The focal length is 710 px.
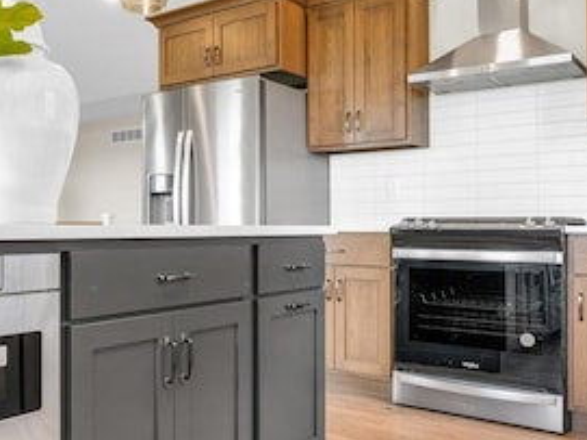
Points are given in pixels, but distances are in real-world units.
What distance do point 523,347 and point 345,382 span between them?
103 cm

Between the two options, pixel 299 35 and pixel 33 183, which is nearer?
pixel 33 183

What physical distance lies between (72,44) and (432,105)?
14.1 ft

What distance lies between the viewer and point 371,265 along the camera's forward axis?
392 cm

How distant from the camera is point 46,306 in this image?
4.76ft

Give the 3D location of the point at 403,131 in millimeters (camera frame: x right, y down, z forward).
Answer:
(579, -487, 4059)

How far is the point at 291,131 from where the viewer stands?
172 inches

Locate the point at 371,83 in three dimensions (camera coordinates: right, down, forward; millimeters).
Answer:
(417, -775, 4170)

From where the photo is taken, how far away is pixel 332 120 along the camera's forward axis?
431 centimetres

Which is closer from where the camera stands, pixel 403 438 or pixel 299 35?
pixel 403 438

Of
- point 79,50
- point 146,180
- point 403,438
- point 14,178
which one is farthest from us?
point 79,50

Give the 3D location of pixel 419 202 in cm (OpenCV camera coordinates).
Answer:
(69, -10, 427)

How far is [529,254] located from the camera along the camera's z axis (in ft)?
11.3

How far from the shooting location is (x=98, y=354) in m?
1.58

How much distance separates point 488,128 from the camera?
4.07 meters

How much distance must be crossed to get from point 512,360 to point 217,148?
1.99 metres

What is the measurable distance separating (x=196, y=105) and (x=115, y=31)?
2.77 meters

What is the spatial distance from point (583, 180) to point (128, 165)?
579 cm

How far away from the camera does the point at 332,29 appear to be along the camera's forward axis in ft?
14.1

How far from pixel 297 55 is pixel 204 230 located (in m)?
2.59

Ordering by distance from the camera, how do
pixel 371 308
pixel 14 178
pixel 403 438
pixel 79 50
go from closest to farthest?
pixel 14 178 < pixel 403 438 < pixel 371 308 < pixel 79 50

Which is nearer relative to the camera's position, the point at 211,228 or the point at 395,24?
the point at 211,228

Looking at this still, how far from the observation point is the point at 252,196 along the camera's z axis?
4.18m
